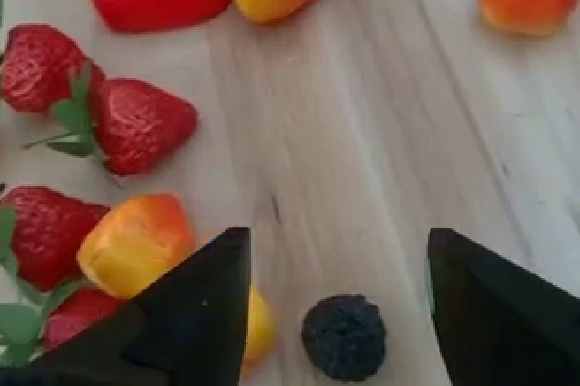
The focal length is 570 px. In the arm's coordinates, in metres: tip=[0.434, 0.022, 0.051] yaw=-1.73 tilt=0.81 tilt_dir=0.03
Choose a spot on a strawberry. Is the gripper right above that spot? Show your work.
Strawberry: pixel (20, 77)
Going straight down, the gripper lands at: (361, 297)
Error right in the image ≈ -0.108 m
Error up in the image ≈ 0.074 m
Image right, in the arm's axes = (cos(yaw), sin(yaw)) = (cos(-1.73), sin(-1.73)) = (-0.159, -0.987)
Image up, in the arm's axes = (-sin(yaw), cos(yaw)) = (0.987, -0.159)
Move = error right * image right + error up * image up = -0.108 * (-0.159, -0.987) + 0.074 * (0.987, -0.159) = (0.090, 0.095) m
Goal = tip + move = (0.434, 0.022) + (0.090, 0.095) = (0.524, 0.117) m
Distance to move = sqrt(0.090^2 + 0.095^2) = 0.131 m
Lined up (within 0.02 m)? 0.131 >= 0.02, so no
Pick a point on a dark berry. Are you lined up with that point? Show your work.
Dark berry: pixel (345, 330)
Going straight down, the gripper lands at: (361, 297)
Error right in the image ≈ -0.004 m
Error up in the image ≈ -0.009 m
Image right, in the arm's axes = (cos(yaw), sin(yaw)) = (cos(-1.73), sin(-1.73)) = (-0.159, -0.987)
Image up, in the arm's axes = (-sin(yaw), cos(yaw)) = (0.987, -0.159)
Move = error right * image right + error up * image up = -0.004 * (-0.159, -0.987) + (-0.009) * (0.987, -0.159) = (-0.008, 0.005) m
Goal = tip + move = (0.434, 0.022) + (-0.008, 0.005) = (0.426, 0.027) m
Distance to move = sqrt((-0.008)^2 + 0.005^2) = 0.009 m
Lined up (within 0.02 m)? 0.009 < 0.02, so yes
